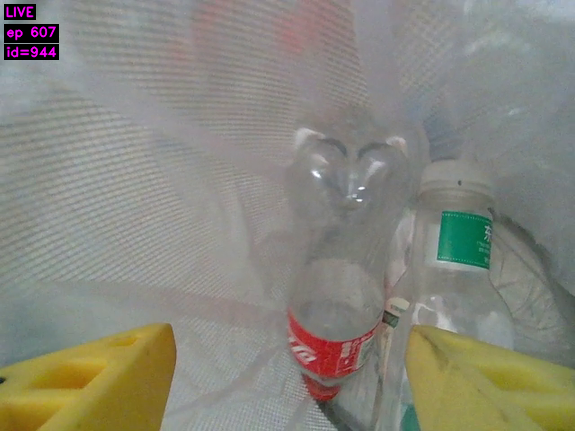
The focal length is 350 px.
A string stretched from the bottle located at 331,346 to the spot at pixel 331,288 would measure 0.03 m.
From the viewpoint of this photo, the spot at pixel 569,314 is 0.25 m away.
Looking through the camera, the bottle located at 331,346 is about 0.21 m away.
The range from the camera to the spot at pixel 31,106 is 0.11 m.
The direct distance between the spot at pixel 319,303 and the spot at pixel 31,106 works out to 0.16 m.
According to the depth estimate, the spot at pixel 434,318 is 0.19 m from the camera.
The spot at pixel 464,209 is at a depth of 0.19 m.
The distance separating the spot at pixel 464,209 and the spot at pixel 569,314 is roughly 0.14 m.
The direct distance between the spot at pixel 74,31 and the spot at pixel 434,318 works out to 0.20 m.
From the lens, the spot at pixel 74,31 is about 0.10 m away.
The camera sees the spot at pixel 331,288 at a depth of 0.21 m.
